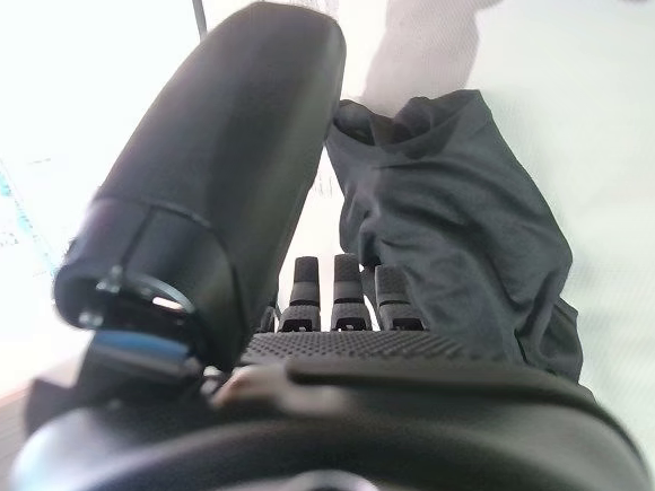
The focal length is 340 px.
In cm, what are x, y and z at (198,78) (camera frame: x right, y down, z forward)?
(-2.4, -3.1, 6.1)

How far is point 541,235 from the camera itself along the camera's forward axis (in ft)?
0.975

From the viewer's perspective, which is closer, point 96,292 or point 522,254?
point 96,292

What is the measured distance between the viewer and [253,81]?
6.3 centimetres

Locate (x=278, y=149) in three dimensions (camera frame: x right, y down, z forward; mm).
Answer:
(-9, -17, 61)

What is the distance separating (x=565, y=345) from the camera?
0.304 m

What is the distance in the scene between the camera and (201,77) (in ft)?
0.200

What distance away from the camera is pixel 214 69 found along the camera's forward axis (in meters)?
0.062

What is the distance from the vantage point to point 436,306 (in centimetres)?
29.8

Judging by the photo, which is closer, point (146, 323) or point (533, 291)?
point (146, 323)

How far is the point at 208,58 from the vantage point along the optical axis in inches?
2.52

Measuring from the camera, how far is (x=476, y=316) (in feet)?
0.939

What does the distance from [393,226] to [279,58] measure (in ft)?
0.843

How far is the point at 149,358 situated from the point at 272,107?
47mm

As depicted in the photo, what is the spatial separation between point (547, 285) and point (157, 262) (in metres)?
0.328

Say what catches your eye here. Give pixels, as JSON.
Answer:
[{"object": "dark cloth", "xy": [457, 221]}]

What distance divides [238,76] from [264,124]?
0.011 m
